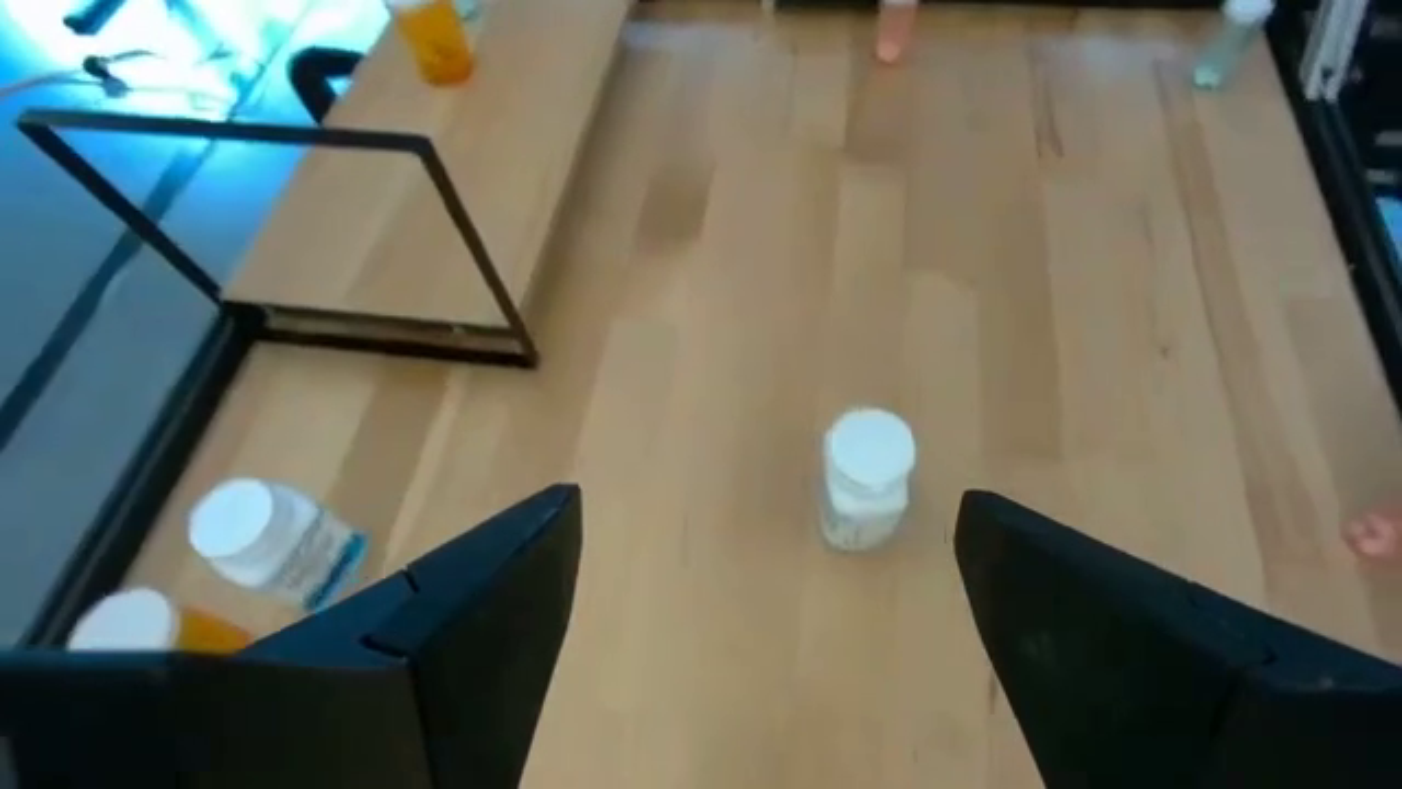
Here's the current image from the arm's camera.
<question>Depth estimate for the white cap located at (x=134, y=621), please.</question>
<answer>12.7 in</answer>
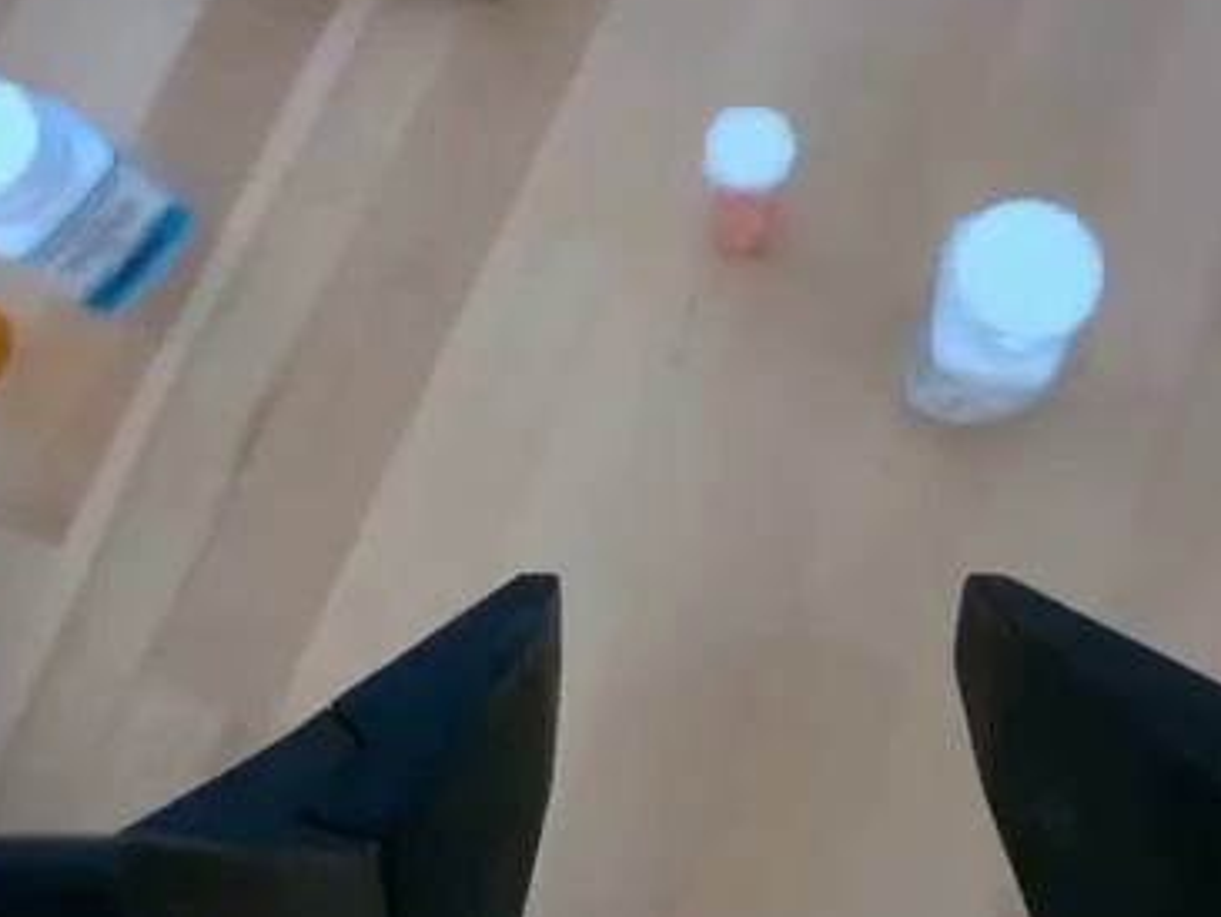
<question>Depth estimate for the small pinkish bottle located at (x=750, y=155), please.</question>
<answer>12.5 in</answer>
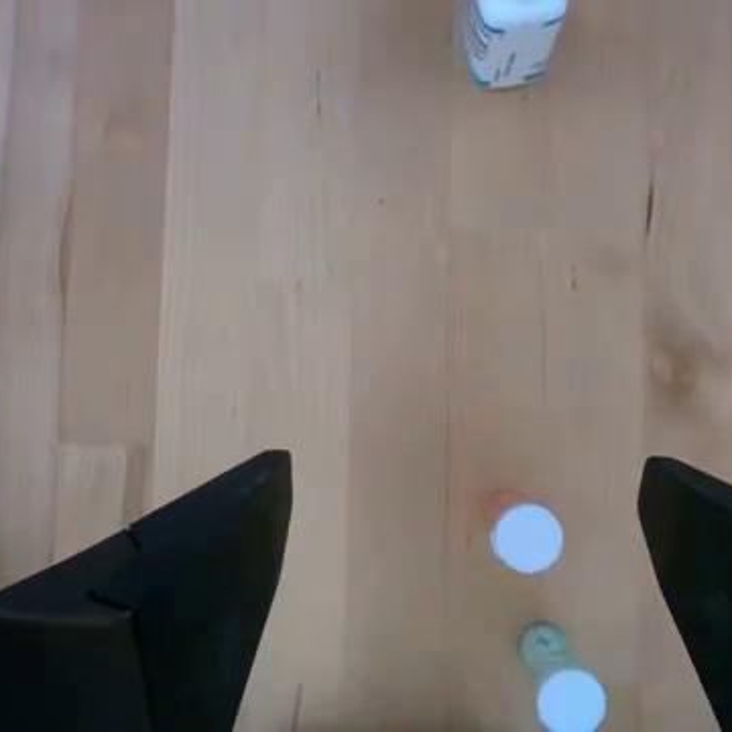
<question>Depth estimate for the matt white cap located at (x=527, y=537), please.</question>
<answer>10.0 in</answer>
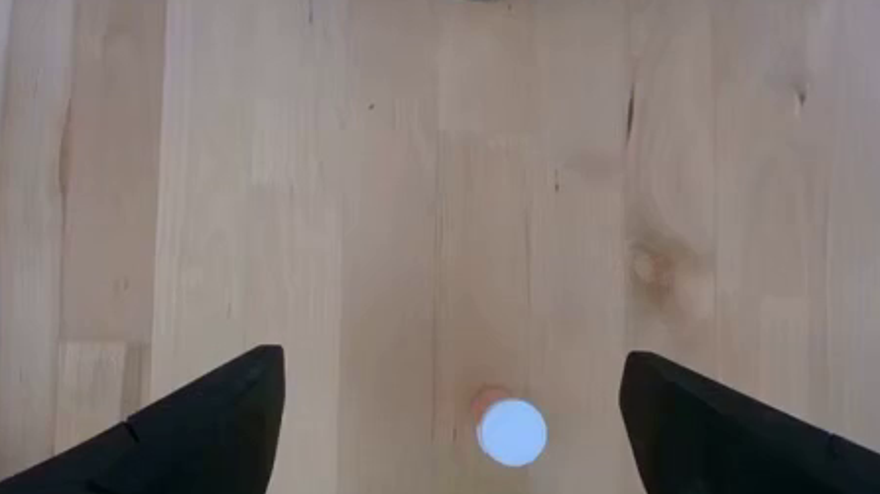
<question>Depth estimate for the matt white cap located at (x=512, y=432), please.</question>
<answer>10.0 in</answer>
